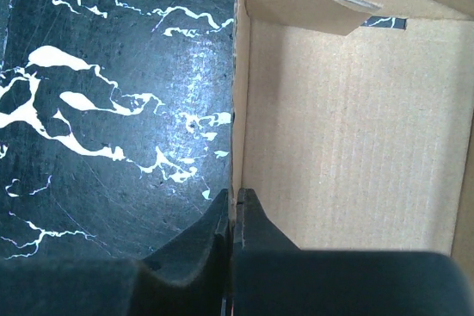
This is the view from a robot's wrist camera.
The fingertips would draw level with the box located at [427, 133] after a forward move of 1.5cm.
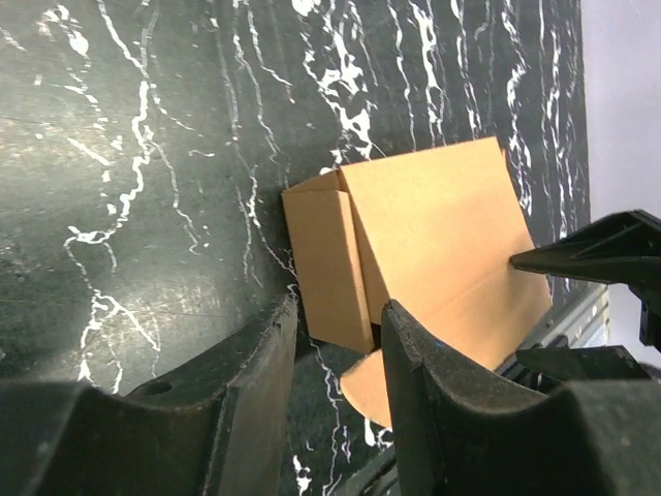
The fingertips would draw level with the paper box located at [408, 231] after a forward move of 8.6cm.
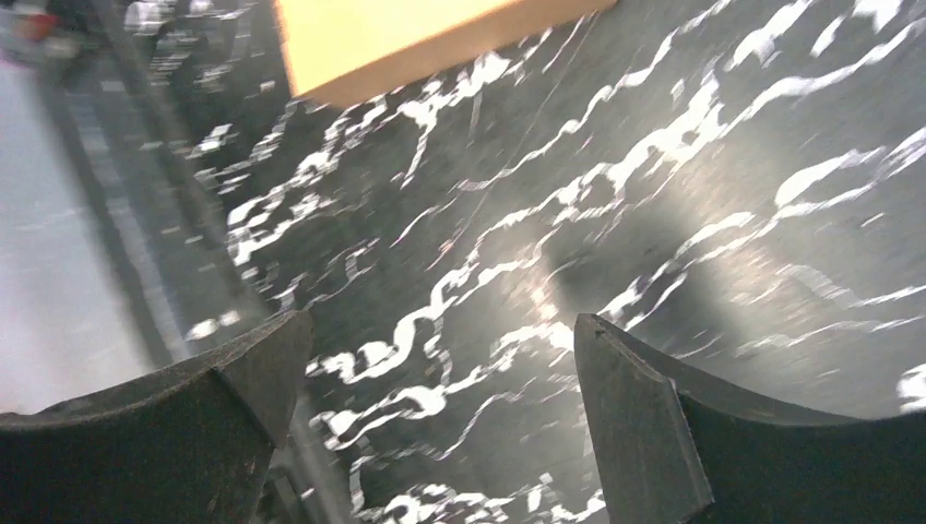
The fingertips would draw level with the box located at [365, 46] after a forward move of 17.0cm.
